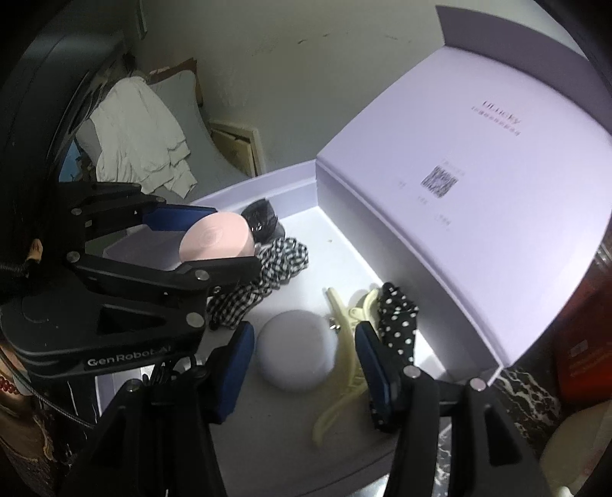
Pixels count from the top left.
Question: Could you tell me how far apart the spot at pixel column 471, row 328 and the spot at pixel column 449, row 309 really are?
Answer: roughly 1.9 centimetres

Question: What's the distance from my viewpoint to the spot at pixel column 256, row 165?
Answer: roughly 77.4 centimetres

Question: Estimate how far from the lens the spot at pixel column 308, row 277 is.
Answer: roughly 19.7 centimetres

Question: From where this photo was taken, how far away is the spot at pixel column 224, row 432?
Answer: roughly 12.5 centimetres

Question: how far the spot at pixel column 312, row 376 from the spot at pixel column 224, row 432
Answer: roughly 8.0 centimetres

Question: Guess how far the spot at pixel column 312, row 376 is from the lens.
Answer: roughly 12.0 centimetres

